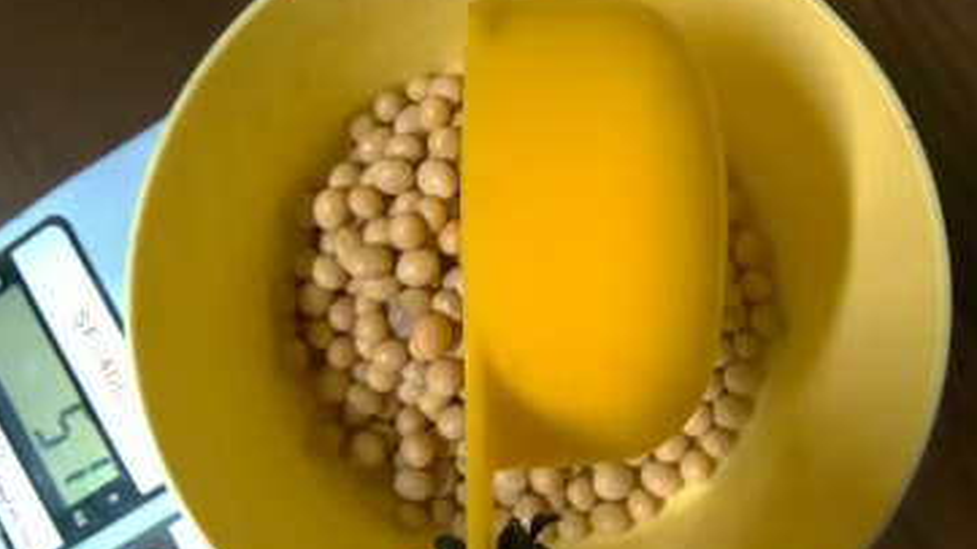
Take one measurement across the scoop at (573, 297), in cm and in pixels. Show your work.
True span ≈ 2.9 cm
Opposite edges: (466, 297), (721, 297)
Apparent span = 721 - 466 = 255 px
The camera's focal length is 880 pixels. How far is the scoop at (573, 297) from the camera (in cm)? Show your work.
Depth = focal length × true span / apparent span = 880 × 2.9 / 255 = 10.0 cm
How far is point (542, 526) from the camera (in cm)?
15.6
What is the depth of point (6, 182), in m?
0.224
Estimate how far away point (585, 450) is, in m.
0.101
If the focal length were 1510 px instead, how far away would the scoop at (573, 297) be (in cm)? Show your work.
Depth = focal length × true span / apparent span = 1510 × 2.9 / 255 = 17.2 cm
